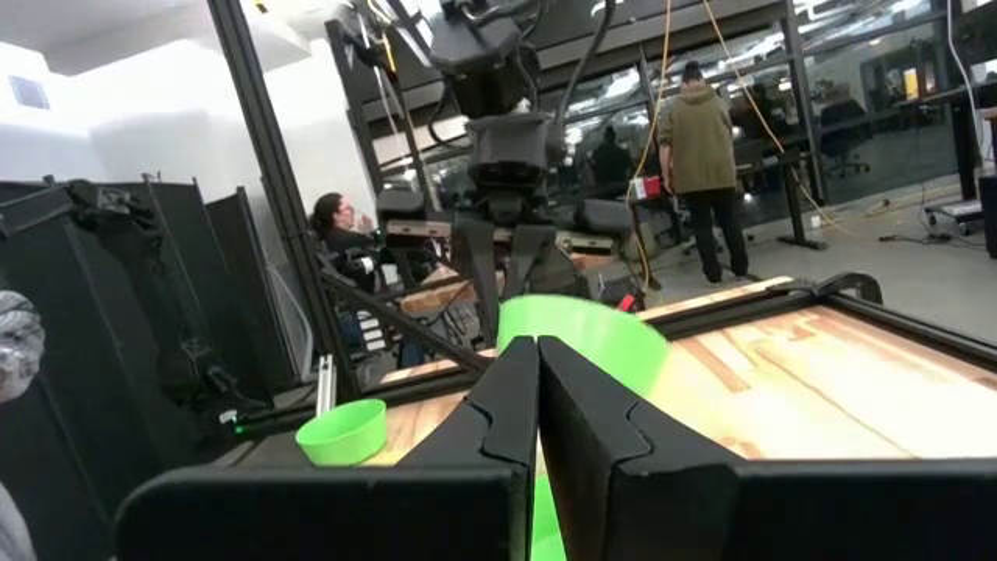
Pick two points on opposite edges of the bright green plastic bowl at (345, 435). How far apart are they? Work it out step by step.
Actual size ≈ 10.2 cm
Opposite edges: (302, 448), (385, 423)
Size in the image = √((385 - 302)² + (448 - 423)²) = 87 px
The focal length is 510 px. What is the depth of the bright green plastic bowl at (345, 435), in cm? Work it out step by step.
Distance from the camera = focal length × actual size / size in the image = 510 × 10.2 / 87 = 59.8 cm
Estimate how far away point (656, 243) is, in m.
3.788
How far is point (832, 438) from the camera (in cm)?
42.8
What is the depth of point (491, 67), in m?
0.346
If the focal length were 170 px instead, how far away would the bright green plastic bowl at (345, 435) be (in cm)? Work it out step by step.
Distance from the camera = focal length × actual size / size in the image = 170 × 10.2 / 87 = 19.9 cm
